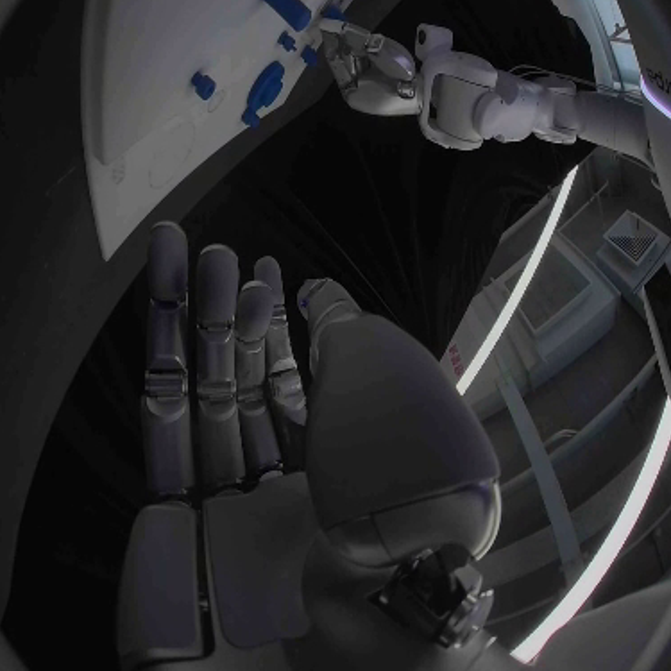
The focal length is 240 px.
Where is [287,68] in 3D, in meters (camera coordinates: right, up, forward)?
(-0.066, 0.307, 0.260)

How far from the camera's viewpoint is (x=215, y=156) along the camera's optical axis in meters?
0.28

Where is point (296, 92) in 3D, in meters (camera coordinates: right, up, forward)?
(-0.076, 0.397, 0.389)

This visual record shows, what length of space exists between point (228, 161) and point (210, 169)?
0.218ft

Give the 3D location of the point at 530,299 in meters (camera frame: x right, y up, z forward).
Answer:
(1.668, 0.231, 1.666)

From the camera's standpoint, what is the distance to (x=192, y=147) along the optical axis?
0.19 metres

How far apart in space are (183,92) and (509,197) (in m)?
1.44

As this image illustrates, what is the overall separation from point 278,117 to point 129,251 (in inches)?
15.00

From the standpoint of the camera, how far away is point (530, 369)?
157.5 cm

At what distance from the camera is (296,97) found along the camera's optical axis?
41.9cm

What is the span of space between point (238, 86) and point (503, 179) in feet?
4.22

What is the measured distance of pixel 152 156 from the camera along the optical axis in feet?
0.47

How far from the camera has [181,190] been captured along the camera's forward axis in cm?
25.2

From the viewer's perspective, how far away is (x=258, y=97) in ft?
0.75

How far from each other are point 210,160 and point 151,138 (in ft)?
0.56

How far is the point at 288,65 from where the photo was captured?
10.00 inches

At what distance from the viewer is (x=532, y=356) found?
1575 mm
